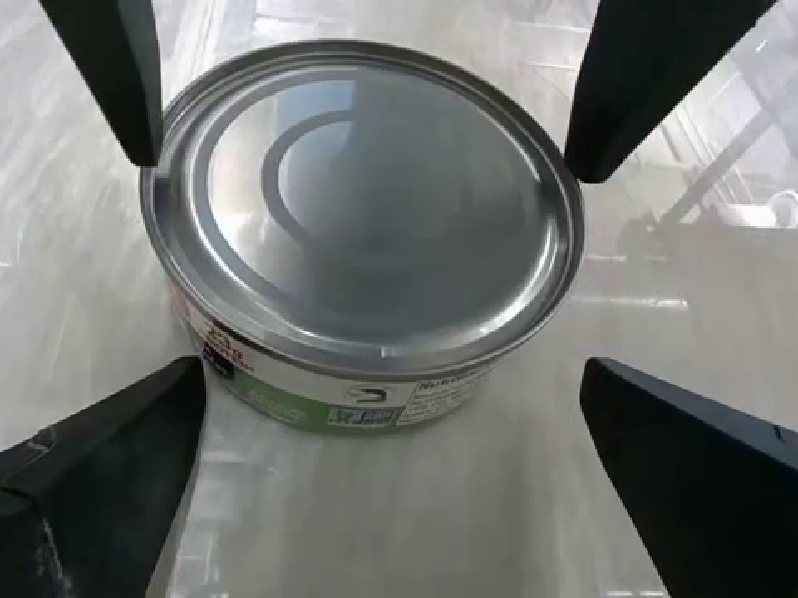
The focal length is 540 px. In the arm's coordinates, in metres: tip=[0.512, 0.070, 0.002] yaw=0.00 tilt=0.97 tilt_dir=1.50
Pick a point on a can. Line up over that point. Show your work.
Can: pixel (358, 218)
Where the gripper would land: (408, 392)
Gap right in the image ≈ -0.014 m
Gap up in the image ≈ 0.022 m
Image right, in the arm's axes = (cos(yaw), sin(yaw)) = (cos(0.00), sin(0.00)) = (1.000, 0.000)
Image up, in the arm's axes = (-sin(yaw), cos(yaw)) = (0.000, 1.000)
Move = gap right × image right + gap up × image up = -0.014 × (1.000, 0.000) + 0.022 × (0.000, 1.000) = (-0.014, 0.022) m
Goal = tip + move = (0.512, 0.070) + (-0.014, 0.022) = (0.498, 0.092) m
Length of the move = √((-0.014)² + 0.022²) = 0.026 m
Lined up to begin with (within 0.02 m)? 0.026 ≥ 0.02, so no
